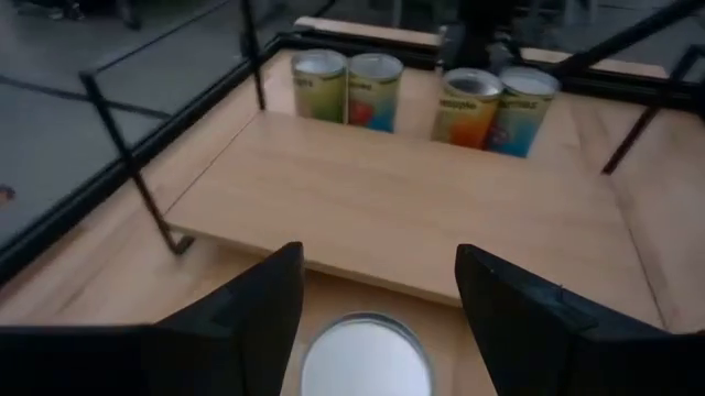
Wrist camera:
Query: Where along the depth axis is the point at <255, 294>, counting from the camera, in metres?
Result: About 0.070 m.
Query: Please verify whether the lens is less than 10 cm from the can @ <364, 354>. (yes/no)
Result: No.
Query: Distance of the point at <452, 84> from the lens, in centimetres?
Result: About 40.9 cm.
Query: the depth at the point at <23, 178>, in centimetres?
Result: About 162.4 cm.
